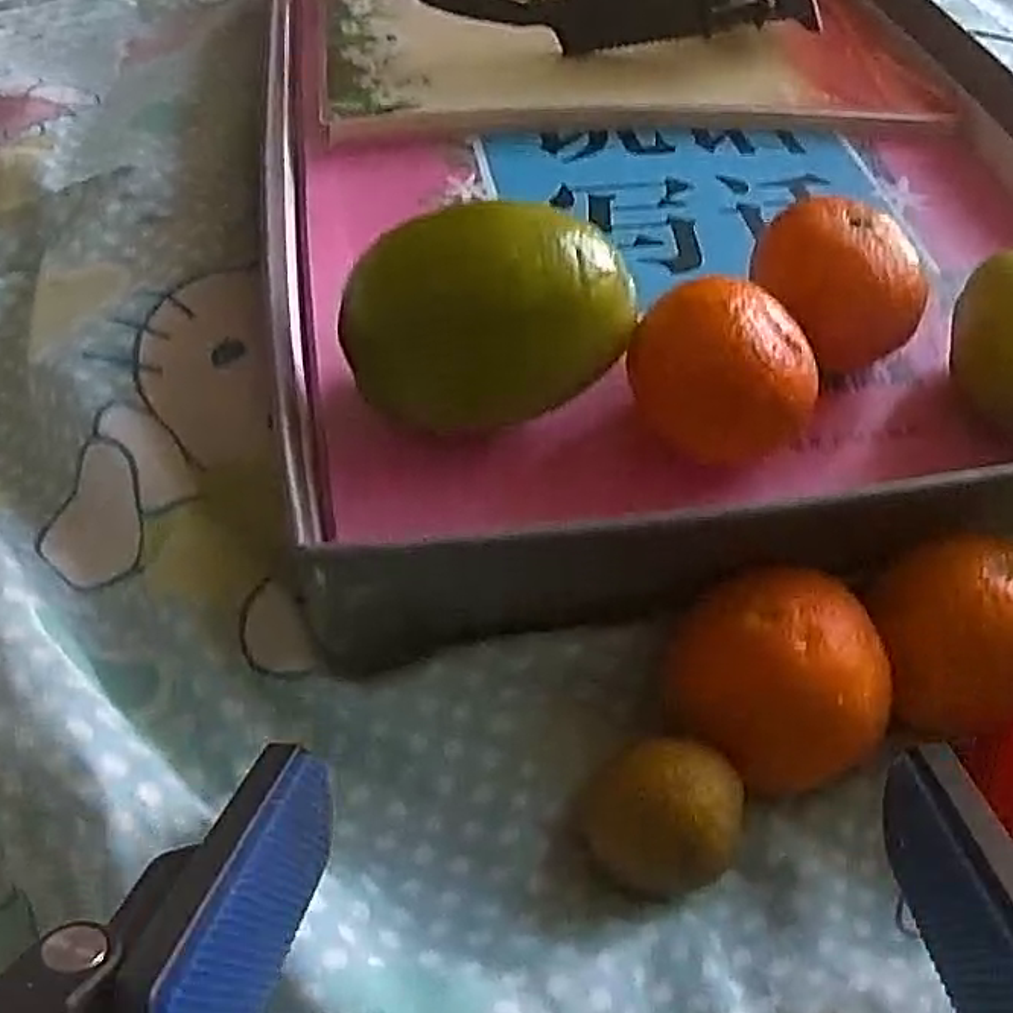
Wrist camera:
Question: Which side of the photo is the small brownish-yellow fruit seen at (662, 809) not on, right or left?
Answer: Left

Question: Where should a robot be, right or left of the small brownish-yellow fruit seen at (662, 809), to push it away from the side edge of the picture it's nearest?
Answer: Right

